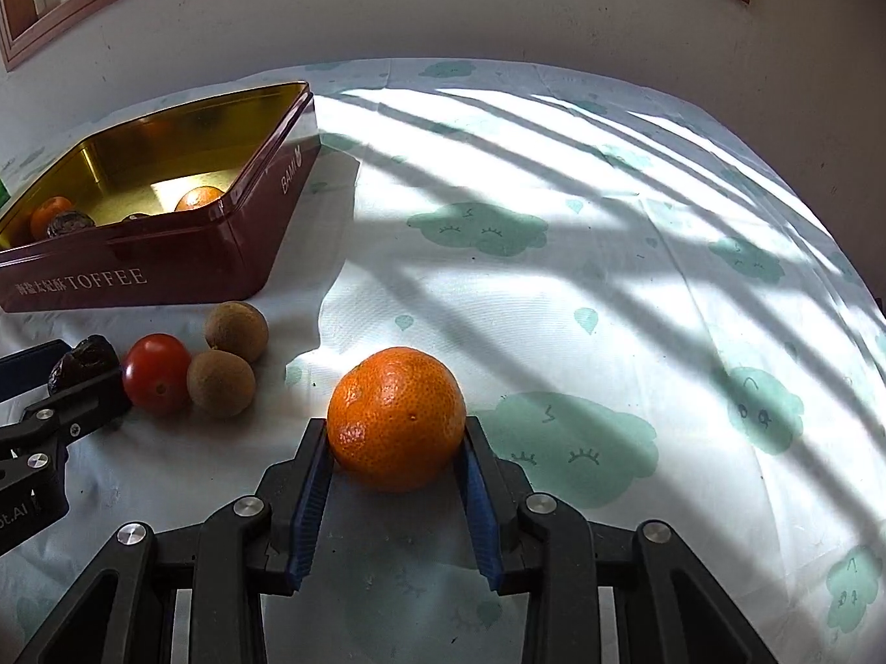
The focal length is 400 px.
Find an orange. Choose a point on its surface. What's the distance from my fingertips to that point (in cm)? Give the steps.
Where the fingertips would meet: at (395, 438), depth ≈ 12.9 cm
Orange: at (396, 415), depth ≈ 9.7 cm
Ahead = object depth − fingertip depth = 9.7 − 12.9 = -3.2 cm
Right of the fingertips ≈ 0.0 cm
Down from the fingertips ≈ -1.5 cm
Total distance = √(ahead² + right² + down²) = √((-3.2)² + 0.0² + (-1.5)²) = 3.5 cm
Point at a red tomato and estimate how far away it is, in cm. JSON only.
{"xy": [158, 359], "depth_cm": 12.6}
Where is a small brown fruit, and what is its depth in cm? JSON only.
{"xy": [219, 380], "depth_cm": 12.8}
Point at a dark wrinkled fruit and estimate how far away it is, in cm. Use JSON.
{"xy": [93, 357], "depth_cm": 12.8}
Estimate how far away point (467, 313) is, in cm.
16.3
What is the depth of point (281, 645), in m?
0.086
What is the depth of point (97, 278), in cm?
16.4
